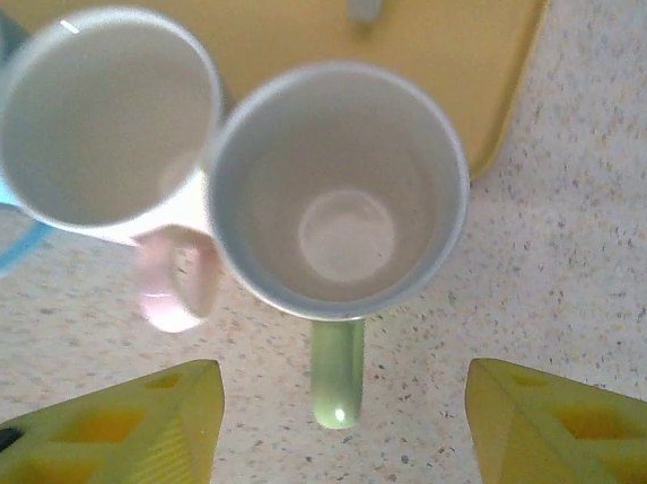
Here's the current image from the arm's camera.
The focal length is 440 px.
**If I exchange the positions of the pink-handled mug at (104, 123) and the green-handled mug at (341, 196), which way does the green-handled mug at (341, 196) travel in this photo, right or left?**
Left

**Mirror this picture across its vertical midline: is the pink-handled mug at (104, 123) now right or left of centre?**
Right

